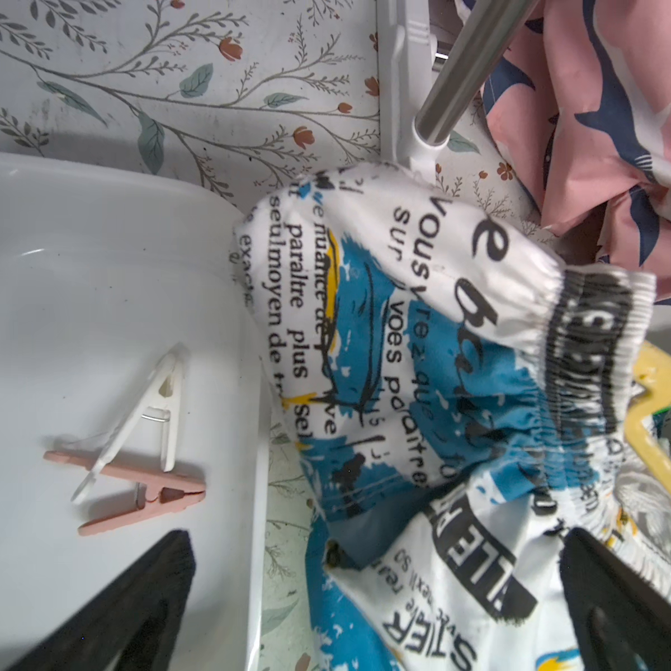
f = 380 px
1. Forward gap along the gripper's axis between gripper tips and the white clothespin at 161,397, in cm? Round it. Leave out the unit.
11
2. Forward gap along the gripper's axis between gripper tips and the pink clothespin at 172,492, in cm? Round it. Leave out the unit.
8
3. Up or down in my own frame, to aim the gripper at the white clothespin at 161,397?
down
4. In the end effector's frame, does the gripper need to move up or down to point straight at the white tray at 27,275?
up
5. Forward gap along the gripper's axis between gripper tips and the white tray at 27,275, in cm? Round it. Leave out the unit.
13
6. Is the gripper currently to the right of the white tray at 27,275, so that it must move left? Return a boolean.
true
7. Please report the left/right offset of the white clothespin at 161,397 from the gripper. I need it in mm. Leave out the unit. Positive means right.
-116
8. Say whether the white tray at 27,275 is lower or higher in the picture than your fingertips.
higher
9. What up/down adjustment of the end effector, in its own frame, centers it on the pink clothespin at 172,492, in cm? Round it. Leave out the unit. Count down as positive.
8
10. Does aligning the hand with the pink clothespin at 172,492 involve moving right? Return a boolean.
false
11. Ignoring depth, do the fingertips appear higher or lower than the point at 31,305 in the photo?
lower
